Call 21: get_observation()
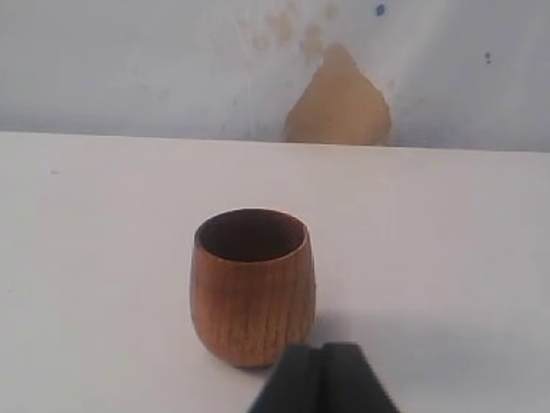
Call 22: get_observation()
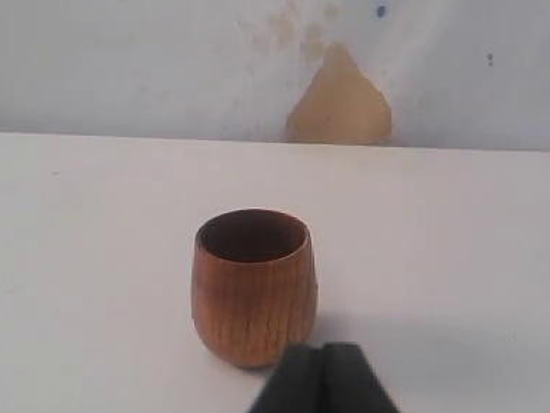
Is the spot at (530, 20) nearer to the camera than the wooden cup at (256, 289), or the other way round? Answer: The wooden cup at (256, 289) is closer.
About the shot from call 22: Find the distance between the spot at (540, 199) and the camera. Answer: Somewhere near 60.7 centimeters.
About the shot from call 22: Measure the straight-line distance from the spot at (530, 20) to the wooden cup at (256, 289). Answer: 42.9 centimeters
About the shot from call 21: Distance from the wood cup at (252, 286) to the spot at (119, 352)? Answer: It comes to 10.2 centimeters.
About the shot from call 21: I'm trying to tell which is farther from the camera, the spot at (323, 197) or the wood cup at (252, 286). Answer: That's the spot at (323, 197).
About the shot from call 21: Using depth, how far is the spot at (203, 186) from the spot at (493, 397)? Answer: They're about 32.2 centimeters apart.
